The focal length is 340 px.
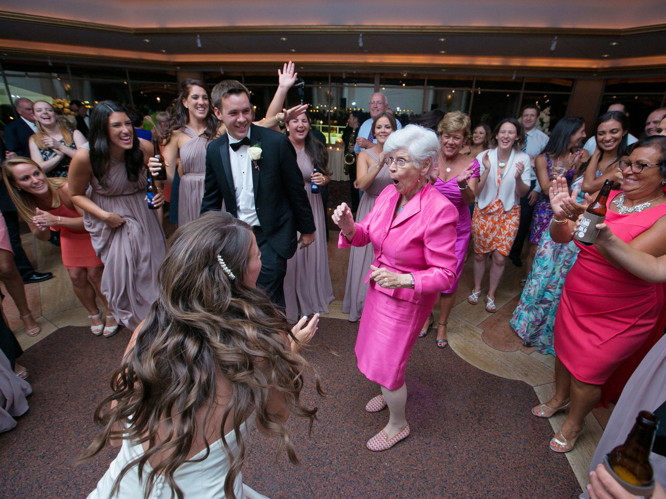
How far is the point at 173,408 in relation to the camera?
1.10m

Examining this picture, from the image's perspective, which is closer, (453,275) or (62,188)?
(453,275)

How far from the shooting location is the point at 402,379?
6.26ft

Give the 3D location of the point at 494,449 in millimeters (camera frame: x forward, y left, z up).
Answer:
(2067, -994, -1224)

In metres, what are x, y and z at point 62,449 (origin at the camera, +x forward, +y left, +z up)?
(2.13, 1.61, -1.20)

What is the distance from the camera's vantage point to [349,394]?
2499 millimetres

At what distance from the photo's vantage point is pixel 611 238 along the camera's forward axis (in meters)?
1.39

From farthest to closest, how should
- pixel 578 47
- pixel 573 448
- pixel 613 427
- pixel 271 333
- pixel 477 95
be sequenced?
1. pixel 477 95
2. pixel 578 47
3. pixel 573 448
4. pixel 613 427
5. pixel 271 333

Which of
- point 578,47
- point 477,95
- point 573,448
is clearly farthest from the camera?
point 477,95

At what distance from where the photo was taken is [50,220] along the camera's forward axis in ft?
9.35

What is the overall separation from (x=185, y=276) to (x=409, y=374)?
2.08 m

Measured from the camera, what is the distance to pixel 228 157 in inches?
97.6

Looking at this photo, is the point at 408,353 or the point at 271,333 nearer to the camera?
the point at 271,333

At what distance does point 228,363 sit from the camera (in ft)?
3.73

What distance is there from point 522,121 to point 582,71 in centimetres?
619

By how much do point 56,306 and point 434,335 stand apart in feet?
12.6

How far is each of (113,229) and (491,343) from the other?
11.4 feet

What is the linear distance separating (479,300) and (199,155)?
10.8 ft

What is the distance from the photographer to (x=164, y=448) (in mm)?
1041

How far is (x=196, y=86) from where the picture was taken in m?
3.47

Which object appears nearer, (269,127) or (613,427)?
(613,427)

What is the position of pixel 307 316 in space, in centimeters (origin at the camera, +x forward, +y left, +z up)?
(354, 25, -69)

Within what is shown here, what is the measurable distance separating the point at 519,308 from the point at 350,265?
1642 millimetres
